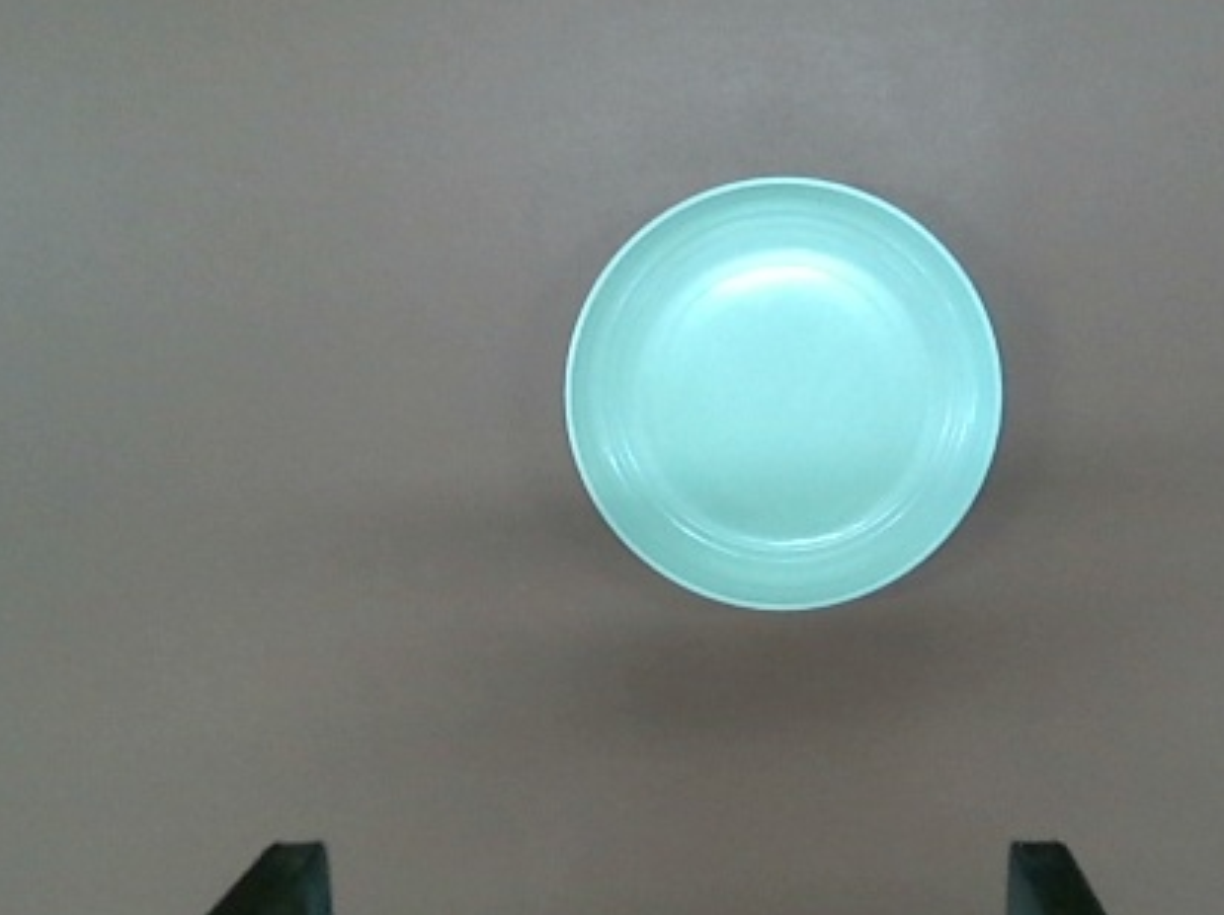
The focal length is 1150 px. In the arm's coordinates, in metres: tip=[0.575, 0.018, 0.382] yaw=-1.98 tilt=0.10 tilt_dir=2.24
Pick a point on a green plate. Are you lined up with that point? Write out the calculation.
Green plate: pixel (783, 389)
Spot straight below the gripper: (760, 424)
Offset right in the image ≈ 0.011 m
Offset up in the image ≈ 0.017 m
Image right, in the arm's axes = (cos(yaw), sin(yaw)) = (cos(-1.98), sin(-1.98)) = (-0.398, -0.917)
Image up, in the arm's axes = (-sin(yaw), cos(yaw)) = (0.917, -0.398)
Move = offset right × image right + offset up × image up = 0.011 × (-0.398, -0.917) + 0.017 × (0.917, -0.398) = (0.011, -0.017) m
Target = tip + move = (0.575, 0.018) + (0.011, -0.017) = (0.586, 0.001) m
Distance to move = √(0.011² + (-0.017)²) = 0.02025 m
Lined up (within 0.02 m)? 0.02025 ≥ 0.02, so no
